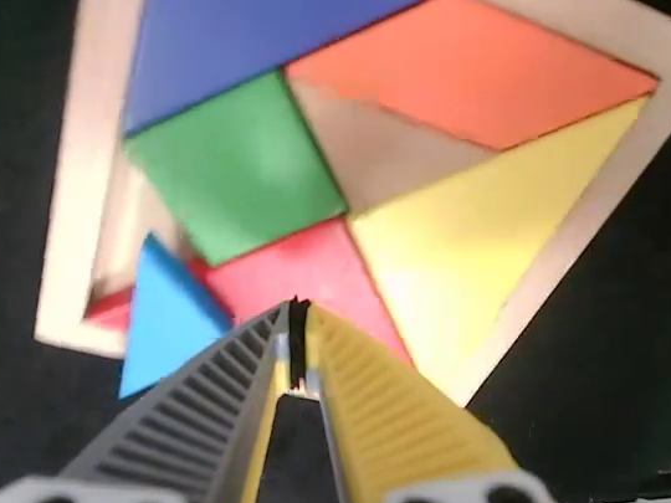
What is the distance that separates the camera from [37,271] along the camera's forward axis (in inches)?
5.59

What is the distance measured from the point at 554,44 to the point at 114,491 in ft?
0.365

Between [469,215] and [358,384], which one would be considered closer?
[358,384]

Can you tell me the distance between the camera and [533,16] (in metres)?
0.113

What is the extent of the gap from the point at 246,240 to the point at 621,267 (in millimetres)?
101

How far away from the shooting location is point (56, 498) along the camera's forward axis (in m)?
0.071

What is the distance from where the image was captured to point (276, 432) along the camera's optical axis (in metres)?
0.184

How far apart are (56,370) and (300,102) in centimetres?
10.8

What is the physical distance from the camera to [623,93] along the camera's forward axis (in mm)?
122

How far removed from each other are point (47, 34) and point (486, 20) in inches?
3.40

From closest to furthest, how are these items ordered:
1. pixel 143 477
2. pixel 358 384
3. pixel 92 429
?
pixel 143 477 → pixel 358 384 → pixel 92 429

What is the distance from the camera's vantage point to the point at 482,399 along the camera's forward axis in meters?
0.182

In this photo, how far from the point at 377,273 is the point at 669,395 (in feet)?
0.381

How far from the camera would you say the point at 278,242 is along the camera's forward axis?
0.135 metres

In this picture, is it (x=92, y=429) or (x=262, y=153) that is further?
(x=92, y=429)

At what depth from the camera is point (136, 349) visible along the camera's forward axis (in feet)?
0.465

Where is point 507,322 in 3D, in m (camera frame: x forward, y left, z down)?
(0.157, -0.047, 0.019)

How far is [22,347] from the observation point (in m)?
0.156

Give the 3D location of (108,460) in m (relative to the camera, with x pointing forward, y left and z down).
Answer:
(0.082, 0.032, 0.030)

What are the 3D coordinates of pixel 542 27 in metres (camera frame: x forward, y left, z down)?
(0.114, -0.042, -0.045)

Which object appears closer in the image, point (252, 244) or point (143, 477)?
point (143, 477)

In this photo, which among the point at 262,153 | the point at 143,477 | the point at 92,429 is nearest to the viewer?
the point at 143,477
